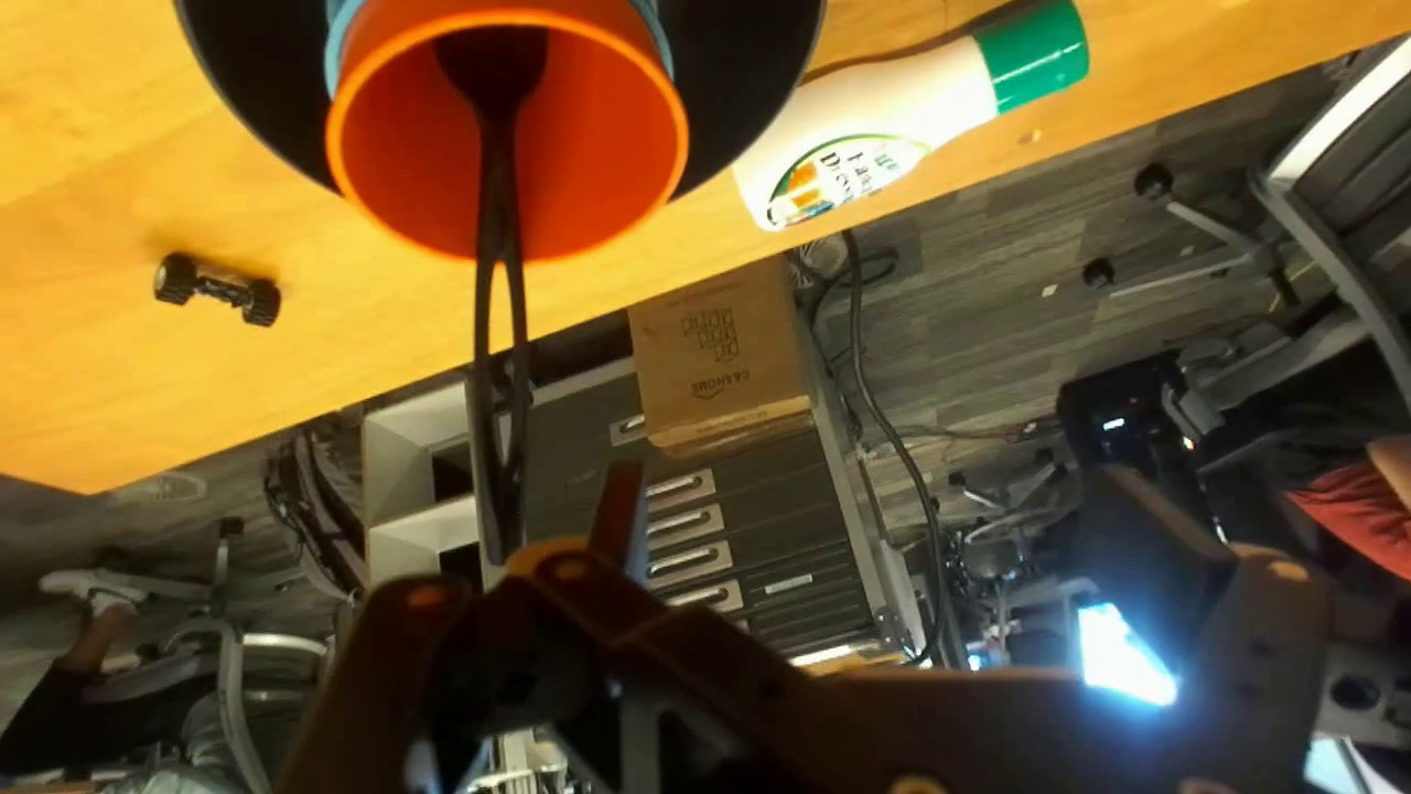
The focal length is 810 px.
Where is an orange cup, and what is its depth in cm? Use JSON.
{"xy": [600, 130], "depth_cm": 20.9}
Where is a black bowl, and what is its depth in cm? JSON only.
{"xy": [742, 40], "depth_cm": 25.9}
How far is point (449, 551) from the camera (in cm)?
193.2
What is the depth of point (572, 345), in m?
1.607
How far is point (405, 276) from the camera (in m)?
0.415
